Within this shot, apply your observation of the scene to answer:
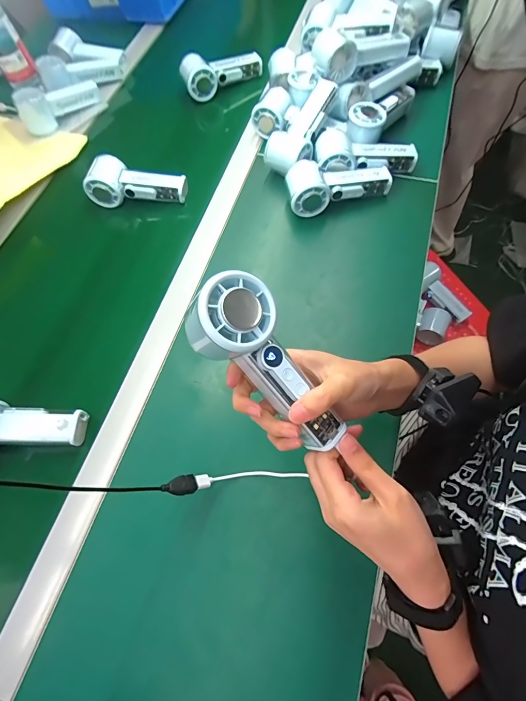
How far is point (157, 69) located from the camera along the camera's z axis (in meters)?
1.004

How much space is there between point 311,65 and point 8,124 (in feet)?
1.976

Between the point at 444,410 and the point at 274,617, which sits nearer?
the point at 444,410

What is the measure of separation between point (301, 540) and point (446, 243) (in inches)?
51.49

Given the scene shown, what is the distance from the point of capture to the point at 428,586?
256 mm

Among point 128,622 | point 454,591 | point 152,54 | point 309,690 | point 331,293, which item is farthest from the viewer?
point 152,54

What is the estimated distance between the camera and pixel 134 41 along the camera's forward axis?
912mm

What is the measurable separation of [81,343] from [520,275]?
154.5 centimetres

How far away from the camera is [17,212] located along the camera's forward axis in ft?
1.920

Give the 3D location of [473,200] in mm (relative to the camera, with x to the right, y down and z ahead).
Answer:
(870, -624, 1470)

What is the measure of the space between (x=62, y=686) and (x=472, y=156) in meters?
1.351

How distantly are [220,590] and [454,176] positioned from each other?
4.015 feet

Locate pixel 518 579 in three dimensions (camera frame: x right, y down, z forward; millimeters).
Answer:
(176, 158, 245)

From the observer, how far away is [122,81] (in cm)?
75.8

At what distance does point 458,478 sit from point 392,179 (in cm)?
43.0

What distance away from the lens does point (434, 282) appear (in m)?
0.776

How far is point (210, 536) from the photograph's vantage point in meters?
0.374

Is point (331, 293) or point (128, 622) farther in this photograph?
point (331, 293)

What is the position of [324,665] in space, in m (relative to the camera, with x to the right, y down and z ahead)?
(0.056, 0.286, 0.322)

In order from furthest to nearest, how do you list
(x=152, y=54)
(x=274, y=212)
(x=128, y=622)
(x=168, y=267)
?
(x=152, y=54) > (x=168, y=267) > (x=274, y=212) > (x=128, y=622)

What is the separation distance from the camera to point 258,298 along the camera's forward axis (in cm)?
25.5

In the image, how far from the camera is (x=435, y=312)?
0.732 m

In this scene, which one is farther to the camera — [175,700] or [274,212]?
[274,212]
